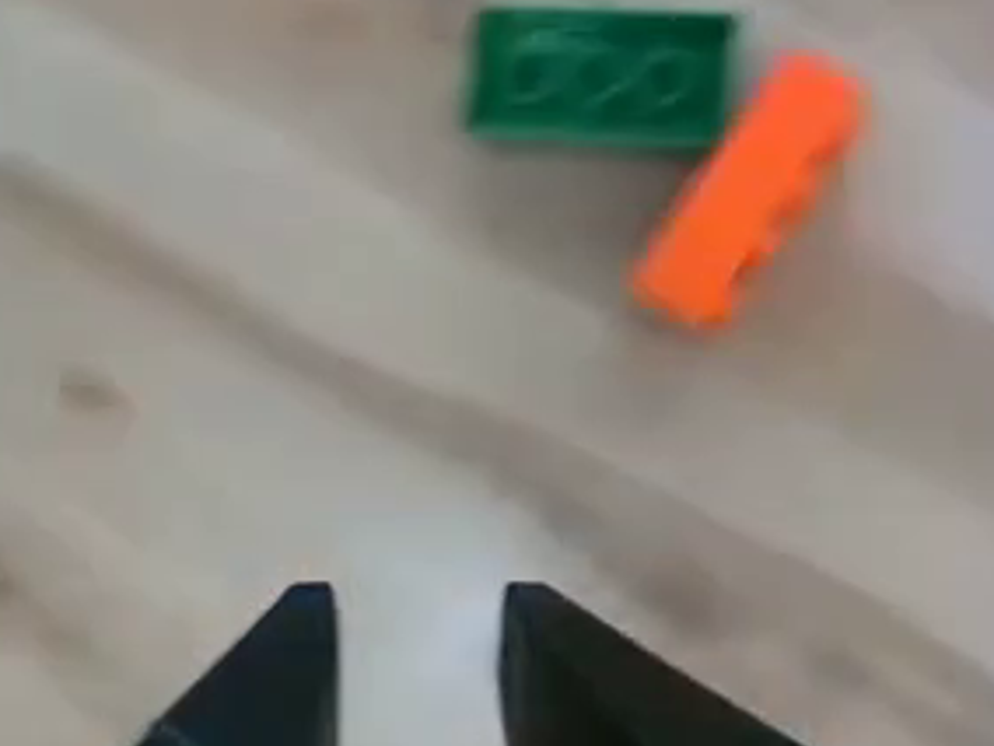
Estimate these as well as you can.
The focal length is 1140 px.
- Two claims: the orange block near (754, 187) is to the left of the green block near (593, 75), or the orange block near (754, 187) is to the right of the green block near (593, 75), from the camera's view. Which direction appears in the false claim: right or left? Format: JSON
- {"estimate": "left"}
- If the left and right halves of the photo were swapped, would the orange block near (754, 187) end up in the right half? Format: JSON
- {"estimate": "no"}
